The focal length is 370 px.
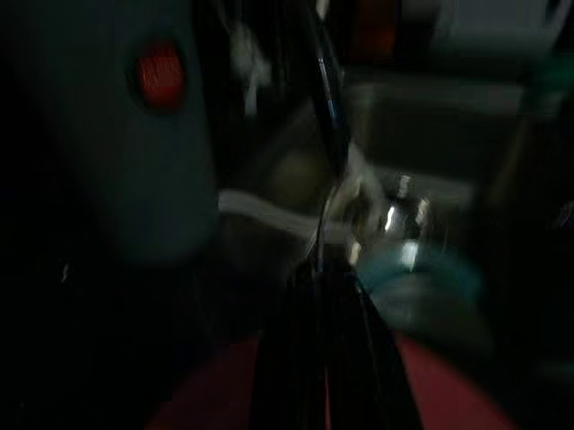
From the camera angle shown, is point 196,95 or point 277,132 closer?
point 196,95

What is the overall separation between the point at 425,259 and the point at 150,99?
37.8 centimetres

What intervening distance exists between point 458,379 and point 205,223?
9.41 inches

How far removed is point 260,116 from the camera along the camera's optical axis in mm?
510

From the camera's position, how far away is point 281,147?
1.557ft

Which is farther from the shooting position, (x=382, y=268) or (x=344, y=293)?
(x=382, y=268)

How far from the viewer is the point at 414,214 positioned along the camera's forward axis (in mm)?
575

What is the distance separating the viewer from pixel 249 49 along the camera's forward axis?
0.470 metres

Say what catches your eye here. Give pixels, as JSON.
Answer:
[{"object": "spoon", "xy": [325, 117]}]

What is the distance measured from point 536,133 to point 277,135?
1.367 ft

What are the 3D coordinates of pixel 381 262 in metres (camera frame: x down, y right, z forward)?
(0.066, 0.117, 0.473)

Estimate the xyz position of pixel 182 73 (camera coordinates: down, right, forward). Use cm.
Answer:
(-9.4, -7.4, 24.9)

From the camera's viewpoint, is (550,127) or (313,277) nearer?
(313,277)

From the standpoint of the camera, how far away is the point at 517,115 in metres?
0.596

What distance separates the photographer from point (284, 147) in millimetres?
479

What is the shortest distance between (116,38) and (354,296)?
0.207 m

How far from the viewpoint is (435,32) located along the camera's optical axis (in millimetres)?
721

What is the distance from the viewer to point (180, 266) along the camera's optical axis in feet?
1.008
